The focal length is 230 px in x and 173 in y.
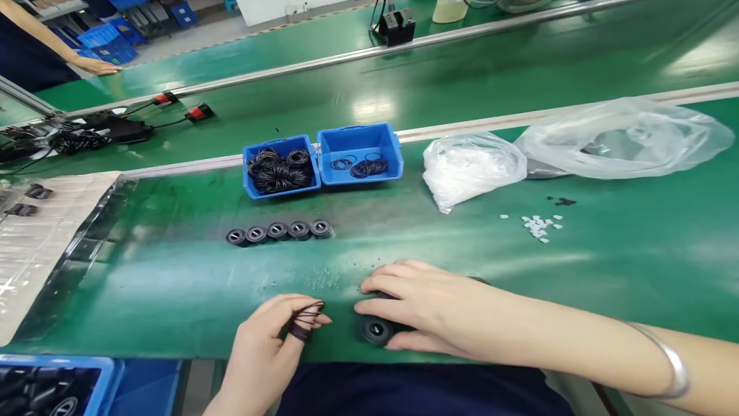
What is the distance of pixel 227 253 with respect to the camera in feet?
1.085

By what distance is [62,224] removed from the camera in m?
0.288

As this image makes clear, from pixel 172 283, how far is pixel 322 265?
0.237 meters

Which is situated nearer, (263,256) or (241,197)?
(263,256)

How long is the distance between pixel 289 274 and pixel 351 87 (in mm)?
632

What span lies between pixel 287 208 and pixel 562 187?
395mm

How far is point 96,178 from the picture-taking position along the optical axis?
0.330 metres

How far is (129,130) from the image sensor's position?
41.6cm

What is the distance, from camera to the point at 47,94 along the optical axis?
0.719 metres

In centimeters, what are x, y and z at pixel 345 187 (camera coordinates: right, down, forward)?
(-4.1, -4.5, 39.2)

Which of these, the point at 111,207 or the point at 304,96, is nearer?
the point at 111,207

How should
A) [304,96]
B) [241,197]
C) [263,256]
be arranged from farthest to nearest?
[304,96], [241,197], [263,256]

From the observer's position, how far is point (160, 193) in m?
0.380

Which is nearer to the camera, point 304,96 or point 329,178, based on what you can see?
point 329,178

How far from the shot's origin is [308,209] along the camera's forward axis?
1.225 ft

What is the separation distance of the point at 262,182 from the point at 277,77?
51.1cm

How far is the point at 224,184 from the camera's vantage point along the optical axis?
0.391 m

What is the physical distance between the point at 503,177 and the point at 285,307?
0.318m

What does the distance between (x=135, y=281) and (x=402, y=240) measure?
42.6 cm

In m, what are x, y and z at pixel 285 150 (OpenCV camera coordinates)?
(-0.143, -0.134, 0.371)

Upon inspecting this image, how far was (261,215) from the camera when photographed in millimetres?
362

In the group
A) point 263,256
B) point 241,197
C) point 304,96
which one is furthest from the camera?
point 304,96

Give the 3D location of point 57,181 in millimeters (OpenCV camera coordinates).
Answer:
(-671, -71, 331)
